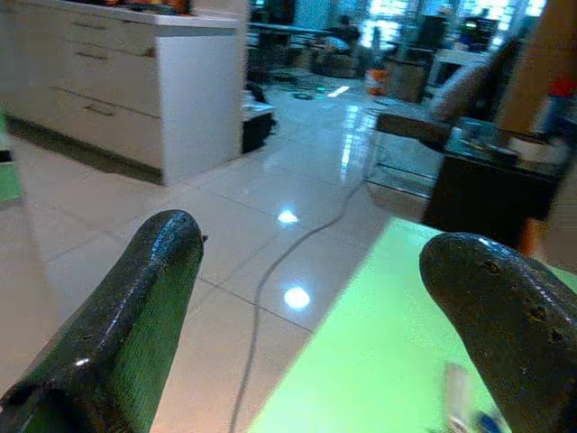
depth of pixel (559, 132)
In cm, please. About 105.2 centimeters.
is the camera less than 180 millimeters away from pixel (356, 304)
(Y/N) N.
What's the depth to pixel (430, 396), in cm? About 31.4 centimeters.
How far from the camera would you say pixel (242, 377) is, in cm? About 93.3 centimeters.
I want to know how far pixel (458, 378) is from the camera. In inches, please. About 13.1 inches.
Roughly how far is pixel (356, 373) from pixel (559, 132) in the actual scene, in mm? About 1087 millimeters.
